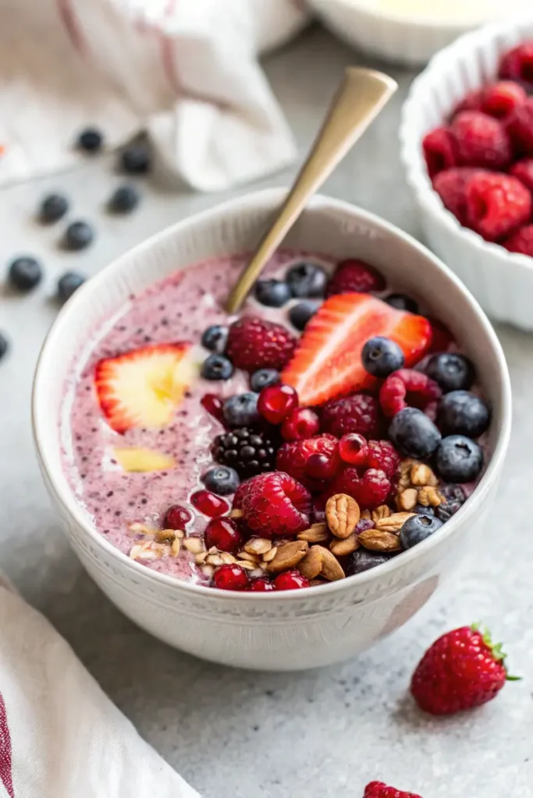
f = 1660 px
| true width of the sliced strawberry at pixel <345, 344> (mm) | 30 |
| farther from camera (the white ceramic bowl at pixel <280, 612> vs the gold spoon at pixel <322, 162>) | gold spoon |
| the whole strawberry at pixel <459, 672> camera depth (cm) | 48.9 |
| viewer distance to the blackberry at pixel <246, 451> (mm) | 483 |
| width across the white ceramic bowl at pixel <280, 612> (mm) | 138 |
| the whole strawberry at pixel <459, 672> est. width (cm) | 2.3 |
